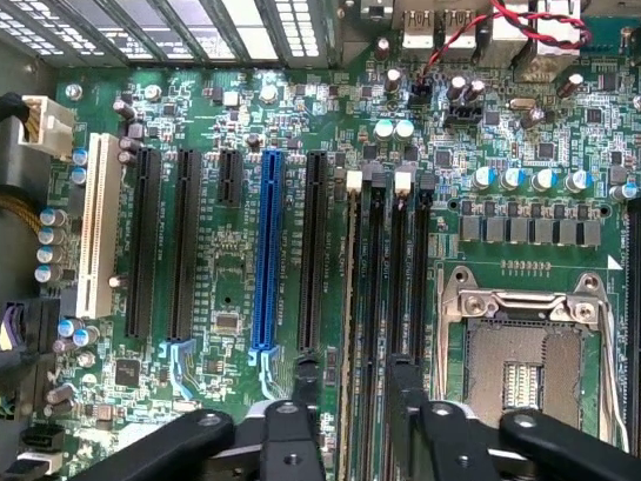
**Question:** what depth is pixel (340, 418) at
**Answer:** approximately 8.2 inches

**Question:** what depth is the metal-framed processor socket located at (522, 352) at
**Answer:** approximately 8.1 inches

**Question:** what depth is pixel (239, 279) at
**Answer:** approximately 8.7 inches

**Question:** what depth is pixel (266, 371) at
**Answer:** approximately 8.0 inches

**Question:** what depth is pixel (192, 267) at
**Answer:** approximately 8.6 inches

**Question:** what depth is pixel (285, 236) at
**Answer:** approximately 8.6 inches

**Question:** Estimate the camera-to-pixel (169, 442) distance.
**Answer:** approximately 3.6 inches

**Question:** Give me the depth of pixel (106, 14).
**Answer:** approximately 7.3 inches

